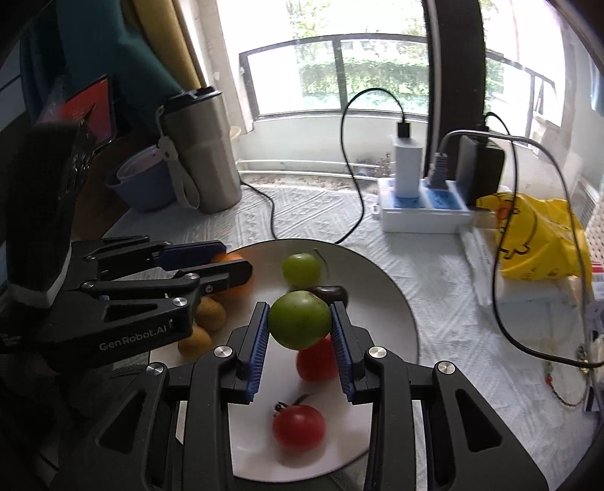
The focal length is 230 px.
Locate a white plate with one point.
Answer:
[393,302]

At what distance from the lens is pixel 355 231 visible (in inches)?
9.15

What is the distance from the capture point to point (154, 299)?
98 mm

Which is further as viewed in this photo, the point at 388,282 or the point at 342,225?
the point at 342,225

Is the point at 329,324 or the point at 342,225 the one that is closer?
the point at 329,324

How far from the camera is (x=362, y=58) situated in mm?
1162

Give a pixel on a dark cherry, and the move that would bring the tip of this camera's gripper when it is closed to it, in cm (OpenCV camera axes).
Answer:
[332,293], offset (2.1, -0.6, 2.0)

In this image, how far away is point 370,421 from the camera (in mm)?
99

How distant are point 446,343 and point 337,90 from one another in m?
1.76

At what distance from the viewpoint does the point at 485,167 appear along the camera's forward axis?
15.5 centimetres

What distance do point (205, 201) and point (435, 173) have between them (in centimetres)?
28.0

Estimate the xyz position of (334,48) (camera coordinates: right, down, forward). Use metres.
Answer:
(0.248, -1.372, 1.158)

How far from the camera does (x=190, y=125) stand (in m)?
0.21

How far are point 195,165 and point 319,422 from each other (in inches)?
10.77

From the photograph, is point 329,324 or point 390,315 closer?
point 329,324

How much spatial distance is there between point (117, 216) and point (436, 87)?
55.9 centimetres

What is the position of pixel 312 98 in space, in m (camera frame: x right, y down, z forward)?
(0.106, -1.131, 1.511)

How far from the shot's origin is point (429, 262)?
18.5 centimetres

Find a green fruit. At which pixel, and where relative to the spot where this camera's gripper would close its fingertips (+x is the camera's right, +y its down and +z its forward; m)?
[299, 320], offset (-0.001, -0.003, -0.026)

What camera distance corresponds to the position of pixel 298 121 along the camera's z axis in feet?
5.23
